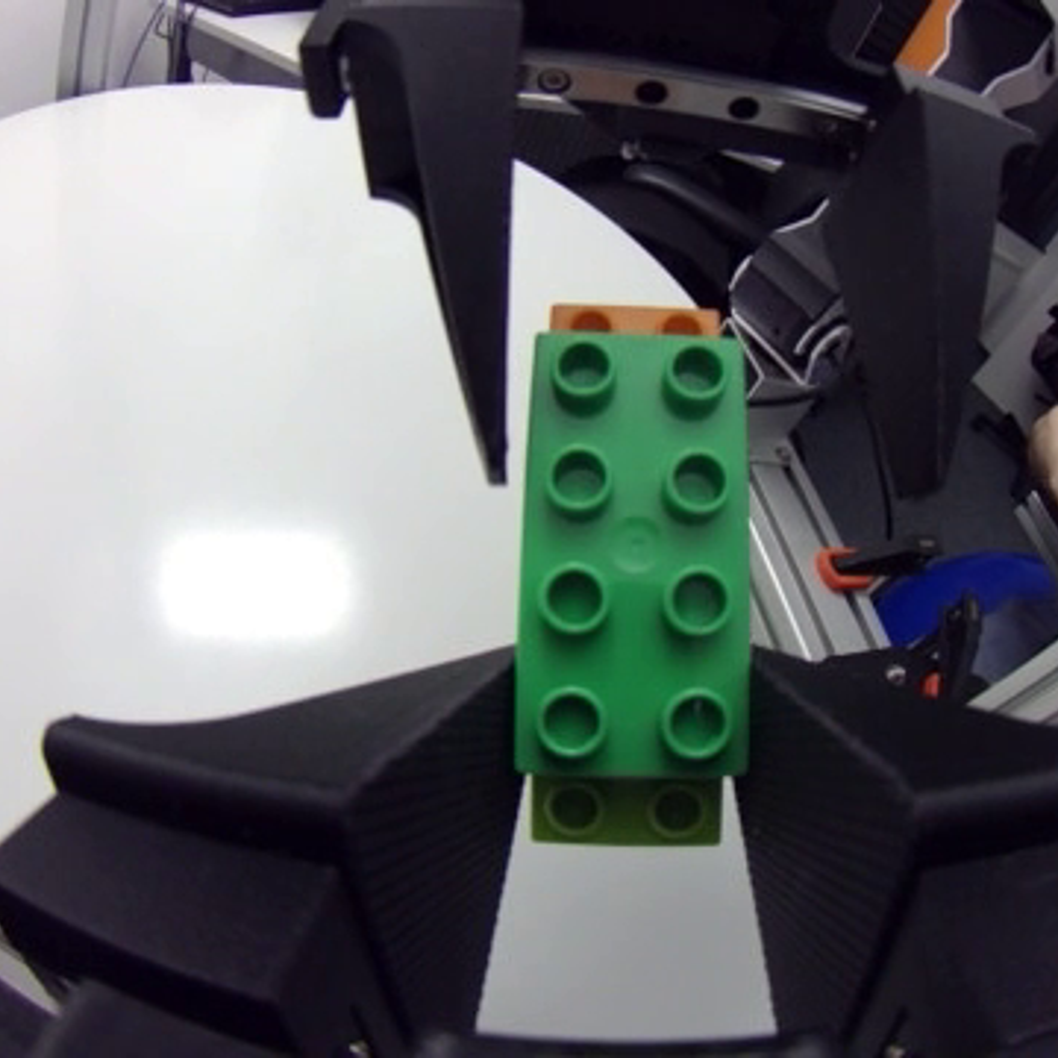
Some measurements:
End to end, the green brick spans about 64mm.
A grasp on the green brick requires a jaw opening of about 31mm.
